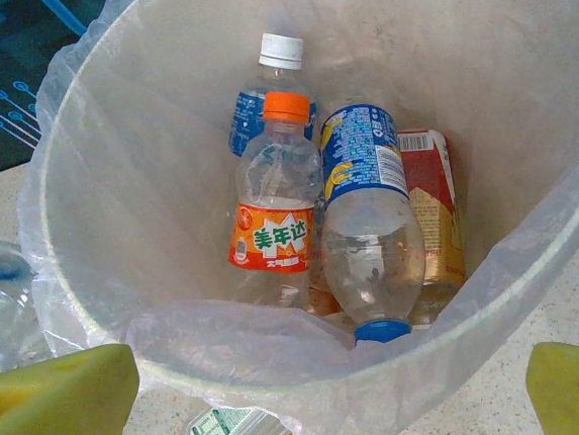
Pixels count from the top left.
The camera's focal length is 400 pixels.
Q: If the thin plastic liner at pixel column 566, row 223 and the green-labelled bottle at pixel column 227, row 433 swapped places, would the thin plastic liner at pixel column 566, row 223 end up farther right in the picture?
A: No.
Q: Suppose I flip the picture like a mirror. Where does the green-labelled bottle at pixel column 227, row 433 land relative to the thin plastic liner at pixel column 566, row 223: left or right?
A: Right.
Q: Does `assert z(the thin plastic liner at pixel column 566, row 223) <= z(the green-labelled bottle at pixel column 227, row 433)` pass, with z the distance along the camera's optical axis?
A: Yes.
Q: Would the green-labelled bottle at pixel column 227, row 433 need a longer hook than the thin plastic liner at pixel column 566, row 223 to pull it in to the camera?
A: Yes.
